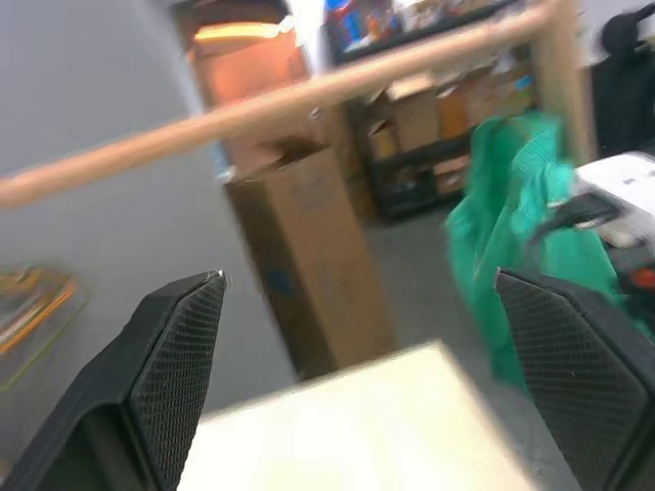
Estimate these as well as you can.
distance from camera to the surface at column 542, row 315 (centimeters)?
8.3
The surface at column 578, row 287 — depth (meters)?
0.080
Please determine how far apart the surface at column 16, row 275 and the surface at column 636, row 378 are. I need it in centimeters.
68.4
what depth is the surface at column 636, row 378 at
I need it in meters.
0.061
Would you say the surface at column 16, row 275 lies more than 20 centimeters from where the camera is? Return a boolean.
True
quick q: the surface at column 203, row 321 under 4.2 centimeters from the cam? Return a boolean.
False
